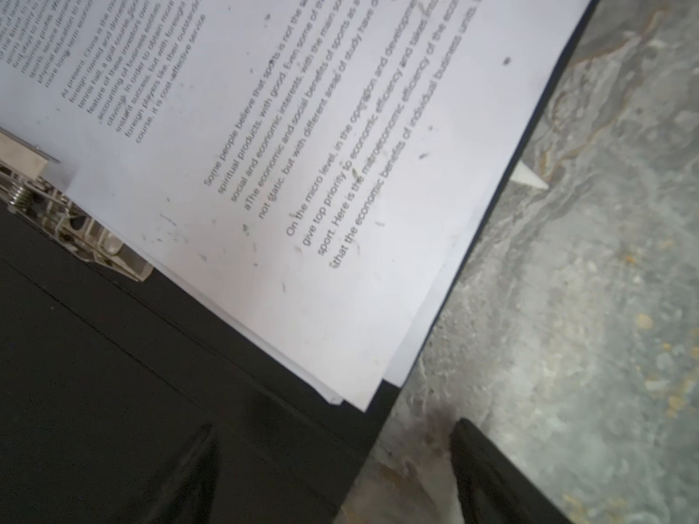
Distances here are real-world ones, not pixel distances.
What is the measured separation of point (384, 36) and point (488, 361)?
0.358 feet

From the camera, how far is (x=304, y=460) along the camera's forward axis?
10.1 centimetres

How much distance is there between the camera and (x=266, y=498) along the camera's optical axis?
0.103m

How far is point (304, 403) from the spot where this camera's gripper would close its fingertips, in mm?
15

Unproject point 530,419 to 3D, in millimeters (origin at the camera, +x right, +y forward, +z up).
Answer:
(57, 95, -47)

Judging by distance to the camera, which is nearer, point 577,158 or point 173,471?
point 173,471

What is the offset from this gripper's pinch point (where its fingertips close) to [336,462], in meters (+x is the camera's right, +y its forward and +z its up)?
(0.001, 0.007, -0.012)

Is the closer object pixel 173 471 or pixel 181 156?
pixel 173 471

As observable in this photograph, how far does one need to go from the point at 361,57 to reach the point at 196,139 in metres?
0.068

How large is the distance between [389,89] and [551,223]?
6.7 cm

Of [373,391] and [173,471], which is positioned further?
[373,391]

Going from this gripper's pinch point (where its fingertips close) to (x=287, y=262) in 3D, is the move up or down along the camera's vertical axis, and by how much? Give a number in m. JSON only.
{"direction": "up", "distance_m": 0.053}

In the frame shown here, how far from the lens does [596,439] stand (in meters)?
0.092

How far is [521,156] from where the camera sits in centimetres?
10.0

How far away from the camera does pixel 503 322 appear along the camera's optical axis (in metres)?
0.098

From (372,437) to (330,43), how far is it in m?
0.130

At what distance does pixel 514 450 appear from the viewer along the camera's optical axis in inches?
3.74

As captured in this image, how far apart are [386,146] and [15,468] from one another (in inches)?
7.91

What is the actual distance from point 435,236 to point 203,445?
92 millimetres

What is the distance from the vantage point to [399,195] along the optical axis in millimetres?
101

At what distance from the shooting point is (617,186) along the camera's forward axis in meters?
0.096

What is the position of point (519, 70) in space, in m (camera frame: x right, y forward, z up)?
(0.054, 0.099, 0.058)

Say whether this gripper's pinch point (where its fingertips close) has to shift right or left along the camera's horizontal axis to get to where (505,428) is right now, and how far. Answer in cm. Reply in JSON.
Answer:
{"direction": "right", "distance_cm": 5.6}

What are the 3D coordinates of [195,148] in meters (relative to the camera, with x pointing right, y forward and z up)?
(-0.060, 0.112, 0.041)

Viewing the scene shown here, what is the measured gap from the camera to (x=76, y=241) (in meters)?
0.116
